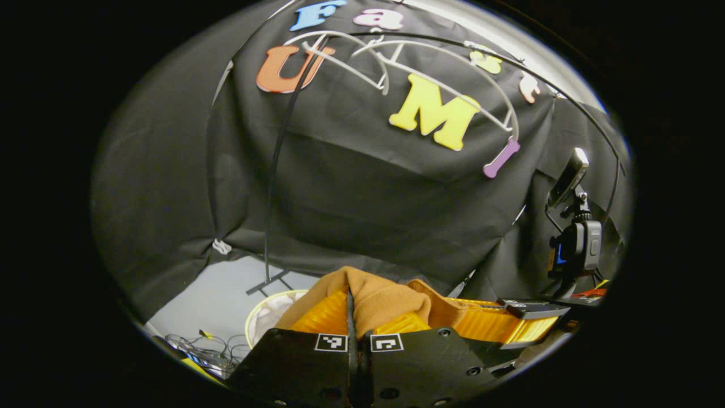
**Question:** Is the camera more than 150 millimetres away from the spot at (x=450, y=330)?
**Answer:** no

**Question:** For the log: distance between the spot at (x=261, y=277) and the brown garment at pixel (x=371, y=294)?
**Answer:** about 1102 millimetres

**Question:** What's the camera's distance to the brown garment at pixel (x=371, y=294)?
**Answer:** about 107 millimetres

**Question:** What's the z-distance of the spot at (x=402, y=329) from the camera?
**Answer:** about 74 millimetres

**Question:** Distance from camera: which is greater, the spot at (x=248, y=233) or the rack pole at pixel (x=280, y=143)?
**Answer:** the spot at (x=248, y=233)

**Question:** Which one is closer up, the spot at (x=440, y=103) or the spot at (x=261, y=277)?
**Answer:** the spot at (x=440, y=103)

